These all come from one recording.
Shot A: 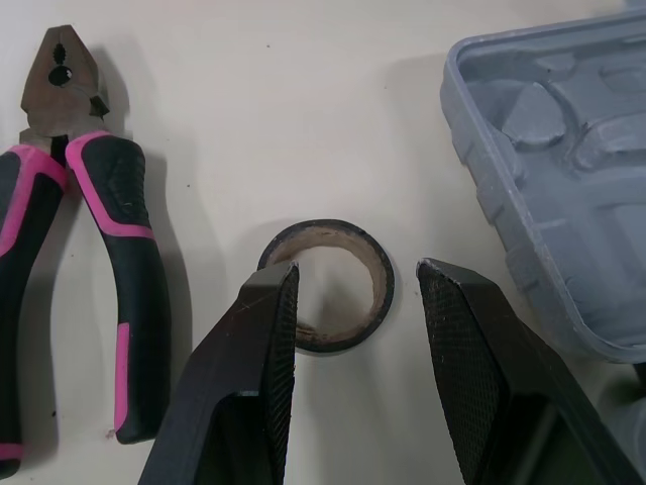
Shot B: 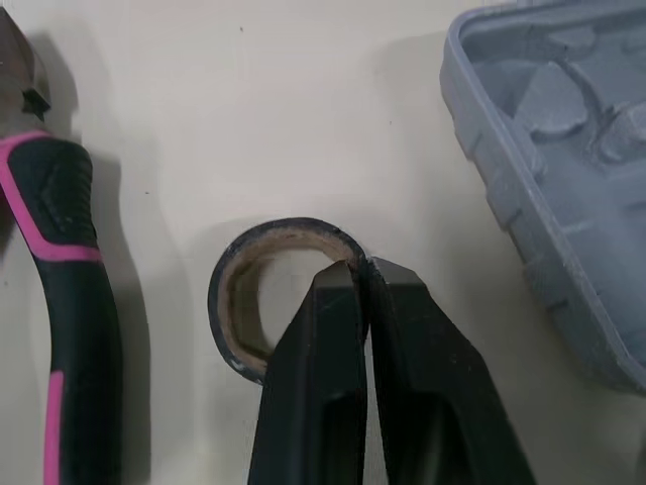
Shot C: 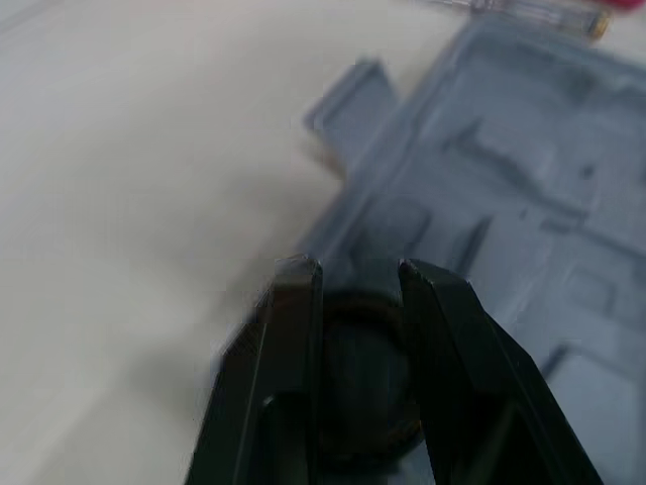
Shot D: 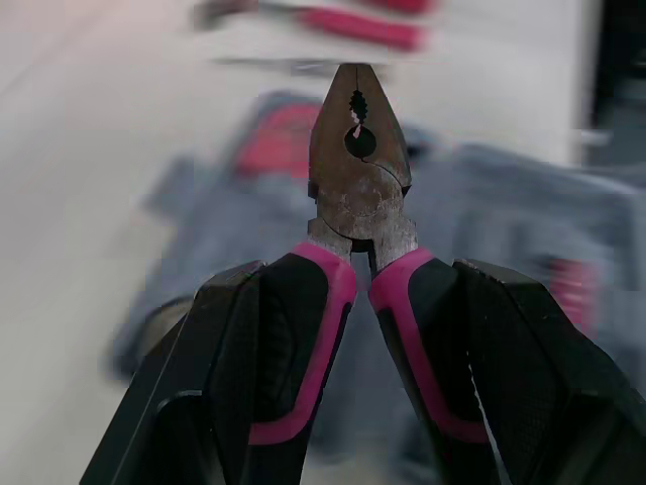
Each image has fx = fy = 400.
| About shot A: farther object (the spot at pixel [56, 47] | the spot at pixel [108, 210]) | The spot at pixel [56, 47] |
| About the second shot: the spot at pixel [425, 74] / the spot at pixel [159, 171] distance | 9.6 centimeters |
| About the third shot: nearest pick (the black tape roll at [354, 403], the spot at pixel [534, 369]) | The spot at pixel [534, 369] |
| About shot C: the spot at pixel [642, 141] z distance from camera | 15.8 centimeters |
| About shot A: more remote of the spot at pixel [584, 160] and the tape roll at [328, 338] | The spot at pixel [584, 160] |
